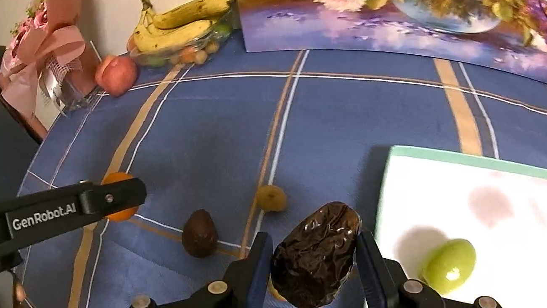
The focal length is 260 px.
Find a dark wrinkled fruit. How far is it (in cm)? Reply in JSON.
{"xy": [311, 264], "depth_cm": 10.4}
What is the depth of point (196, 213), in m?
0.211
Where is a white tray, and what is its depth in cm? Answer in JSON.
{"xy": [514, 210], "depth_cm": 19.6}
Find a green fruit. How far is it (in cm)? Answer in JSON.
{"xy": [447, 268], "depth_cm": 15.2}
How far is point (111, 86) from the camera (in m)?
0.345
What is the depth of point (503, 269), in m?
0.170
